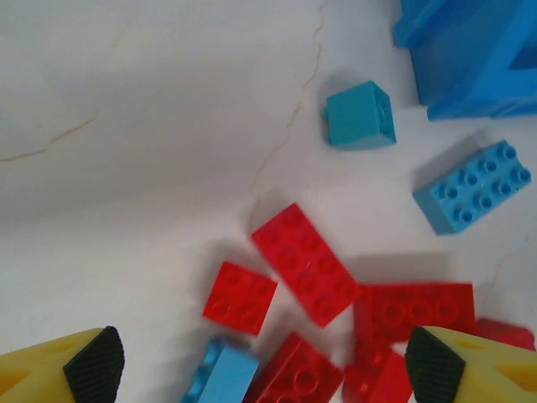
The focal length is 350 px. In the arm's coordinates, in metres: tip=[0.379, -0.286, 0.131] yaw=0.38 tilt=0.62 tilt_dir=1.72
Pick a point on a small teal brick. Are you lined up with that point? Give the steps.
Small teal brick: pixel (457, 200)
Spot straight below the gripper: (235, 308)
Gap right in the image ≈ 0.132 m
Gap up in the image ≈ 0.059 m
Image right, in the arm's axes = (cos(yaw), sin(yaw)) = (cos(0.38), sin(0.38)) = (0.929, 0.371)
Image up, in the arm's axes = (-sin(yaw), cos(yaw)) = (-0.371, 0.929)
Move = gap right · image right + gap up · image up = 0.132 · (0.929, 0.371) + 0.059 · (-0.371, 0.929) = (0.101, 0.104) m
Goal = tip + move = (0.379, -0.286) + (0.101, 0.104) = (0.480, -0.182) m
Distance to move = √(0.101² + 0.104²) = 0.145 m
Lined up (within 0.02 m)? 0.145 ≥ 0.02, so no
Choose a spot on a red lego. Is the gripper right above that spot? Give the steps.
Red lego: pixel (288, 240)
Spot straight below the gripper: (235, 308)
Gap right in the image ≈ 0.029 m
Gap up in the image ≈ 0.035 m
Image right, in the arm's axes = (cos(yaw), sin(yaw)) = (cos(0.38), sin(0.38)) = (0.929, 0.371)
Image up, in the arm's axes = (-sin(yaw), cos(yaw)) = (-0.371, 0.929)
Move = gap right · image right + gap up · image up = 0.029 · (0.929, 0.371) + 0.035 · (-0.371, 0.929) = (0.014, 0.043) m
Goal = tip + move = (0.379, -0.286) + (0.014, 0.043) = (0.393, -0.243) m
Distance to move = √(0.014² + 0.043²) = 0.045 m
Lined up (within 0.02 m)? 0.045 ≥ 0.02, so no
